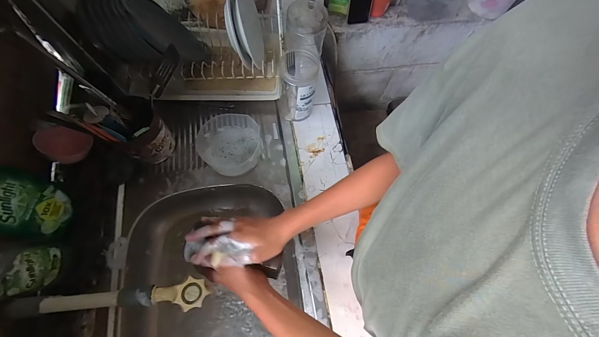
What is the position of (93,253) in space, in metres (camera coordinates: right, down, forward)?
(-0.449, 0.186, 0.557)

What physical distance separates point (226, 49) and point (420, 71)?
2.786ft

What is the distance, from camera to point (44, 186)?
508 millimetres

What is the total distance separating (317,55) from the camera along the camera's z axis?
2.498 feet

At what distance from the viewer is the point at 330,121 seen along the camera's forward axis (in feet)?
2.336

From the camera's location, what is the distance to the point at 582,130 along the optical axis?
0.134 meters

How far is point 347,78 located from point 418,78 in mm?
343

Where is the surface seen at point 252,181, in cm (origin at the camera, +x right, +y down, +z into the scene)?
(-11.8, 3.4, 64.6)

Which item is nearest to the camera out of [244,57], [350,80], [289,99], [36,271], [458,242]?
[458,242]

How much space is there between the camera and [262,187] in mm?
649

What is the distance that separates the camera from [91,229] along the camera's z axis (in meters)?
0.578

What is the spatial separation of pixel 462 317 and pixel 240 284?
30.9 centimetres

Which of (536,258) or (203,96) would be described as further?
(203,96)

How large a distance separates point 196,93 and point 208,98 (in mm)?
37

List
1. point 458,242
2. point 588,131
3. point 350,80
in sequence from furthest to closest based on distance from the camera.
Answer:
1. point 350,80
2. point 458,242
3. point 588,131

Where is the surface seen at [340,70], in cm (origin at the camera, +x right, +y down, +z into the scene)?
(16.9, -40.1, 104.3)

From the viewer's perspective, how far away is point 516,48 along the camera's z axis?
0.532 ft

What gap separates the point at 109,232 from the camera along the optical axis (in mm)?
596

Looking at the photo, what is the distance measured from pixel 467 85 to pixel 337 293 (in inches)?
19.33

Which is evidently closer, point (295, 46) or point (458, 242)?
point (458, 242)

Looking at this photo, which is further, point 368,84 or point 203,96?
point 368,84

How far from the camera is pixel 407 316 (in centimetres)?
22.8

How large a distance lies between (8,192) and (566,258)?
724 mm
